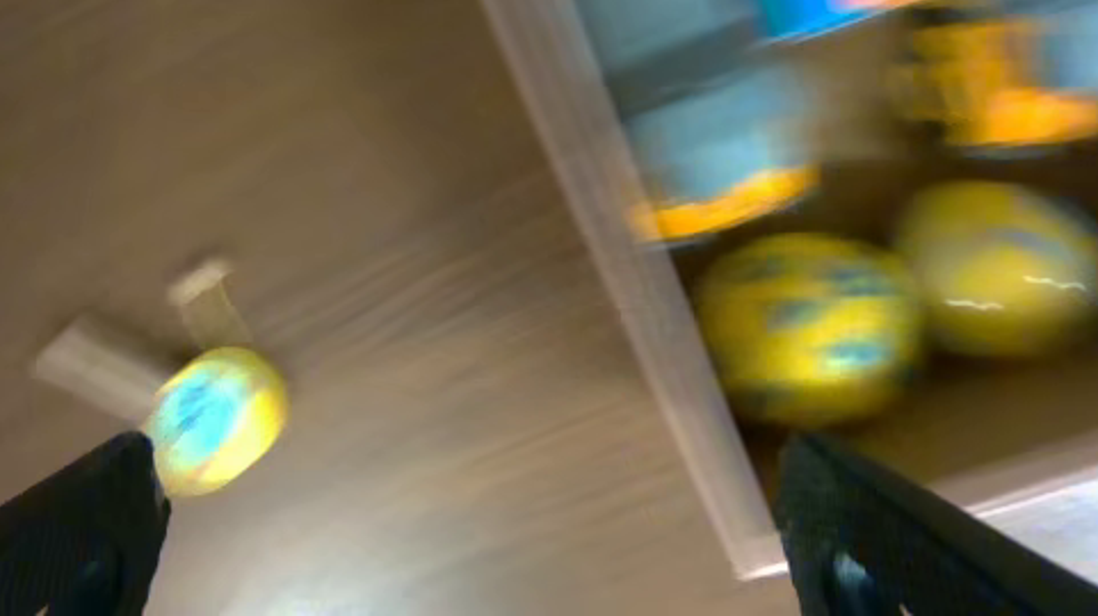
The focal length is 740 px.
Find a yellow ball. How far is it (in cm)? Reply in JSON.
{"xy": [806, 306], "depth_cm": 22.8}
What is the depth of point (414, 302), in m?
0.311
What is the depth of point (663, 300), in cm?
21.0
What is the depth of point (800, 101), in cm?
27.7
